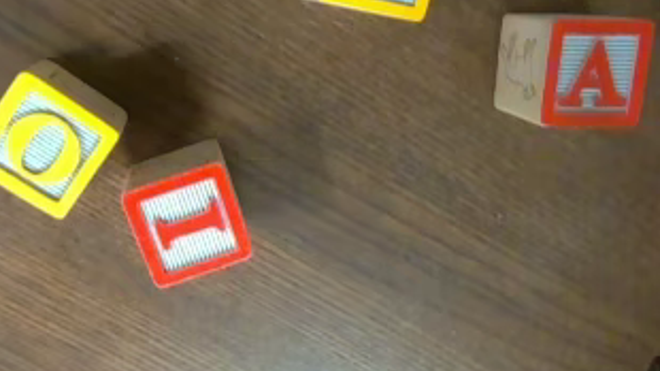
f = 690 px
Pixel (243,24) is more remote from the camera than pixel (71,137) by 0.030 m.
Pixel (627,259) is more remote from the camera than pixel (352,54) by 0.040 m.
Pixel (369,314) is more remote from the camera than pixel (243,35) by 0.035 m.
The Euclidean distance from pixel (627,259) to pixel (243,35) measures 0.155 m.
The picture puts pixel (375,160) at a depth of 0.227 m.
